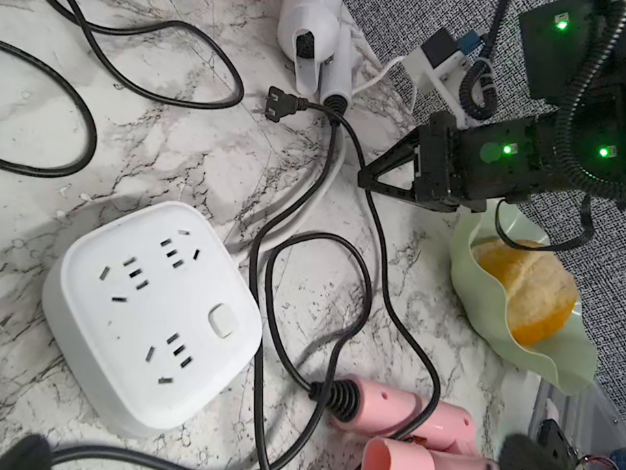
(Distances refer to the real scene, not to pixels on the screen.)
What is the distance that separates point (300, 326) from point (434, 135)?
0.544ft

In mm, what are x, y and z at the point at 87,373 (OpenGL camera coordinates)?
(-99, -56, -197)

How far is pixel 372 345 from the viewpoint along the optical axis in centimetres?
37.6

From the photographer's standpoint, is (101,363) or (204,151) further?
(204,151)

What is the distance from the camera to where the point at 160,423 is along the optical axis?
0.20m

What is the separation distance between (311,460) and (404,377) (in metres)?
0.13

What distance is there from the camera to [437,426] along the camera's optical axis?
0.34 meters

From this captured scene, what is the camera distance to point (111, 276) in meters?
0.21

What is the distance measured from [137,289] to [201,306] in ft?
0.12

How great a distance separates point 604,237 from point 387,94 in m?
0.33

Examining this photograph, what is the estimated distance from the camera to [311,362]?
1.056 feet

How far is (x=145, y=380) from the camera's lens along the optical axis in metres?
0.20

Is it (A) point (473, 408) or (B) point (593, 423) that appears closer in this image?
(A) point (473, 408)

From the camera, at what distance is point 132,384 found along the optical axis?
0.20 metres

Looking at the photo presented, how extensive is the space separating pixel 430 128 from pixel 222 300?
20.4 cm

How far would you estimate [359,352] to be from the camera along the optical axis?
36.3 cm

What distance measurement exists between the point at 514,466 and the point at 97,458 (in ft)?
0.59

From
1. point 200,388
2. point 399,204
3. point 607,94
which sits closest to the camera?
point 200,388

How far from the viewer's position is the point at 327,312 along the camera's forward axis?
0.35m

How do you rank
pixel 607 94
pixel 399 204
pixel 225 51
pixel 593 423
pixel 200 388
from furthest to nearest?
1. pixel 593 423
2. pixel 399 204
3. pixel 225 51
4. pixel 607 94
5. pixel 200 388

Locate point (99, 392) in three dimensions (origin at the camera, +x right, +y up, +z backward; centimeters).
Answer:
(-9.4, -6.4, -19.8)

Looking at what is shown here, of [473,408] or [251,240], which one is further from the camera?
[473,408]

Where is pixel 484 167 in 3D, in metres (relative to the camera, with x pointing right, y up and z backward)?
(0.123, 0.047, -0.346)
